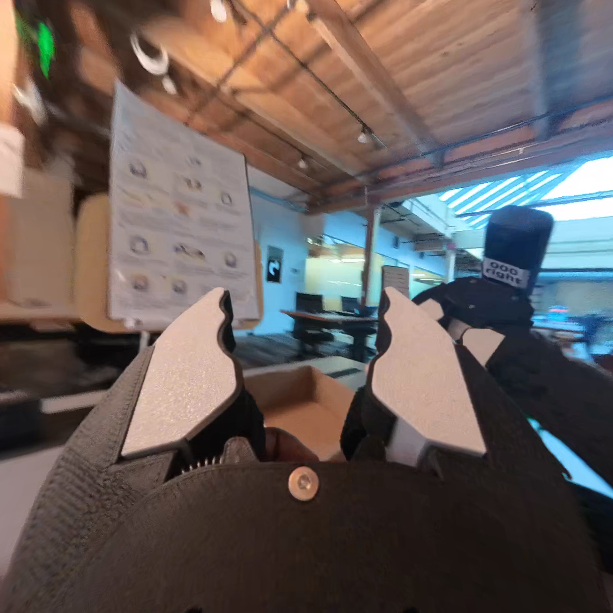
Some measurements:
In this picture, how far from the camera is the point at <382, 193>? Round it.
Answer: ~194 in
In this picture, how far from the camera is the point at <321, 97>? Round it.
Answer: ~128 in
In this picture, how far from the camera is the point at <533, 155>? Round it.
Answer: ~134 in
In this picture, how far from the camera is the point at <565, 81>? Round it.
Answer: ~106 in
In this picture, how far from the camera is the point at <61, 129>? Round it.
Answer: ~173 in
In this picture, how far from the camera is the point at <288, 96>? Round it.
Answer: ~130 in
